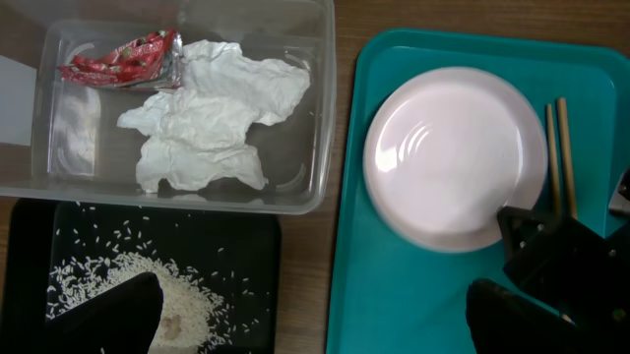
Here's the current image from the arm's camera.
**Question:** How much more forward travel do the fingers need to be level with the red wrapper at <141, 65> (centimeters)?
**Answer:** Approximately 26.3 centimeters.

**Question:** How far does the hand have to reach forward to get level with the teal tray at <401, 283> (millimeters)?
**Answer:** Approximately 190 millimeters.

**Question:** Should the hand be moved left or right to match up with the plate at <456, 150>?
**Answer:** Right.

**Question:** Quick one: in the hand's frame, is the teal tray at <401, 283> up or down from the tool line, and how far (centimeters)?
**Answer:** Down: 18.3 centimeters.

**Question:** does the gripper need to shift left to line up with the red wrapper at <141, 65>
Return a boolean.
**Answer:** True

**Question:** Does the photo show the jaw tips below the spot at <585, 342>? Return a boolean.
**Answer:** False.

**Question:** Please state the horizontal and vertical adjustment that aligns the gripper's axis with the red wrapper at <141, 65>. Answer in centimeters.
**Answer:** Left: 17.5 centimeters / up: 3.4 centimeters.

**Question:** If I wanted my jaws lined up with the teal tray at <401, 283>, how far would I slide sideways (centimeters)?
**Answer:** Right: 9.2 centimeters.

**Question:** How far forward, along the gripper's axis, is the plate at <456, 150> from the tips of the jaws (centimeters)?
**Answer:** Approximately 25.4 centimeters.

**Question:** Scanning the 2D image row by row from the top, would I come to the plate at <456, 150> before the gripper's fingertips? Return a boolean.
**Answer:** True.

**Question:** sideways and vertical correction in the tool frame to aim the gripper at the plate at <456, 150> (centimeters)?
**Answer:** Right: 15.2 centimeters / down: 5.4 centimeters.

